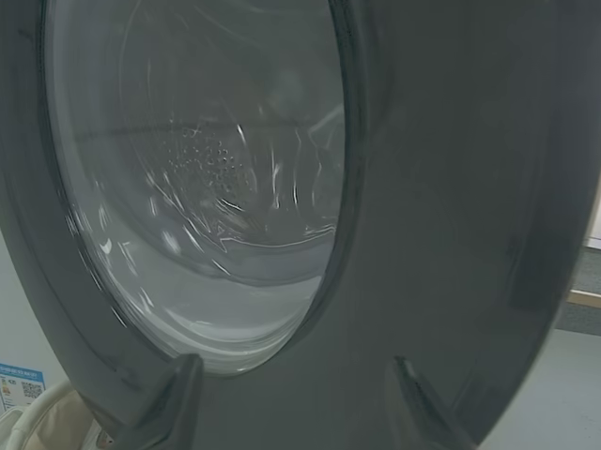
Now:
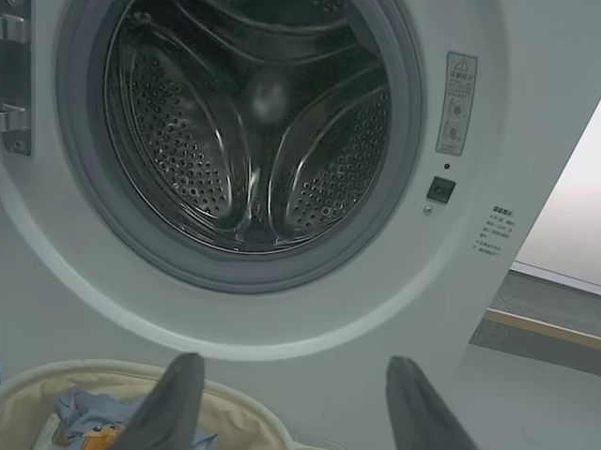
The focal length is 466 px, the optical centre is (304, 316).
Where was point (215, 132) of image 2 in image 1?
[231, 125]
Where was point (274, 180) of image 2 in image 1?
[298, 168]
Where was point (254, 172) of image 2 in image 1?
[278, 164]
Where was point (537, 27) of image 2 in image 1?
out of view
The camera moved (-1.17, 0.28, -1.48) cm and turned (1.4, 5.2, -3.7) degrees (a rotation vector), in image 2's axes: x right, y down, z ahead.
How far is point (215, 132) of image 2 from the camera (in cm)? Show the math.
In image 1: (231, 125)
Lens distortion: small
Without the rotation = (231, 125) rotated by (-1.4, -5.2, 3.7) degrees = (200, 129)
Parallax in x = 200 − 215 = -15 px
Pixels from centre = 200 − 304 = -104 px
Depth = (focal length × move right − pixels from centre × move ahead) / parallax = (466 × (-1.17) − (-104) × (-1.48)) / (-15) = (-545.22 − 153.92) / (-15) = -699.14 / (-15) = 46.6 cm
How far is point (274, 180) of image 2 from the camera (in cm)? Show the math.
In image 1: (298, 168)
Lens distortion: small
Without the rotation = (298, 168) rotated by (-1.4, -5.2, 3.7) degrees = (265, 178)
Parallax in x = 265 − 274 = -9 px, too small to triangulate
Depth by eye ≈ 48.2 cm
